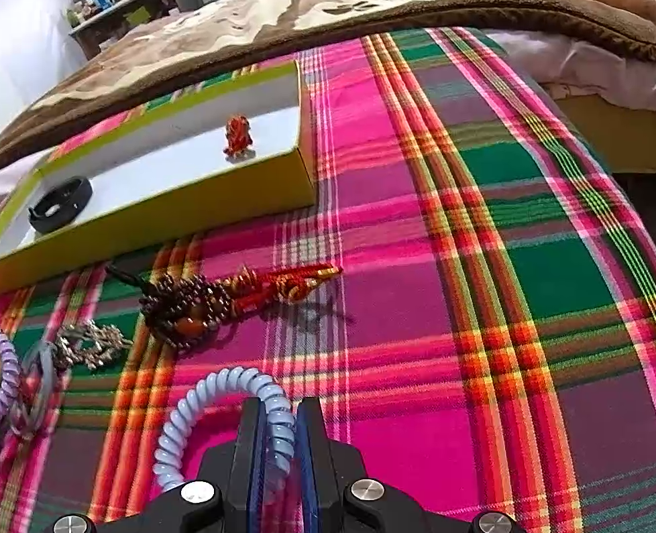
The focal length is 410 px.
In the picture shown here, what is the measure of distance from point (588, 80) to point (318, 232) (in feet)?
1.754

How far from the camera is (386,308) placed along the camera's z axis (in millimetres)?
157

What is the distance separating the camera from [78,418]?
15.2 centimetres

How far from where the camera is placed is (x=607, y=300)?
132 mm

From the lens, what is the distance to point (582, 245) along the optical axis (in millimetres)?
152

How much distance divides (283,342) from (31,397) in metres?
0.134

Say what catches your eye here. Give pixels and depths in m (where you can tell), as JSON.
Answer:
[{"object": "thin grey ring", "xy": [44, 361]}, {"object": "light blue coil tie", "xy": [206, 393]}, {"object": "silver chain", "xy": [92, 342]}, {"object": "red tassel", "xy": [257, 298], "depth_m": 0.170}]

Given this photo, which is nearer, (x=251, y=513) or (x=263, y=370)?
(x=251, y=513)

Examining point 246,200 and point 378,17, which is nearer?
point 246,200

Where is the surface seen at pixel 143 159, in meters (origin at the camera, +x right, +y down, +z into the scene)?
(-0.152, -0.094, 0.317)

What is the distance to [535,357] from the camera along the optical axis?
127 mm

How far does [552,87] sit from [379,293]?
523mm

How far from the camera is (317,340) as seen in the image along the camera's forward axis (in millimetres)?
155

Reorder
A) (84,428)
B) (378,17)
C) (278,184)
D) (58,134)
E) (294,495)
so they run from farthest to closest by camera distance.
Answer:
(58,134), (378,17), (278,184), (84,428), (294,495)

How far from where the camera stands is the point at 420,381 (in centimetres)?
13.3

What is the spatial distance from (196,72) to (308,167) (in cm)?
44.7

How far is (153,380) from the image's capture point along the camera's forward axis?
0.518 feet

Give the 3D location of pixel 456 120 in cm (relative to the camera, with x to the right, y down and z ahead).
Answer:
(8.0, -9.0, 23.4)
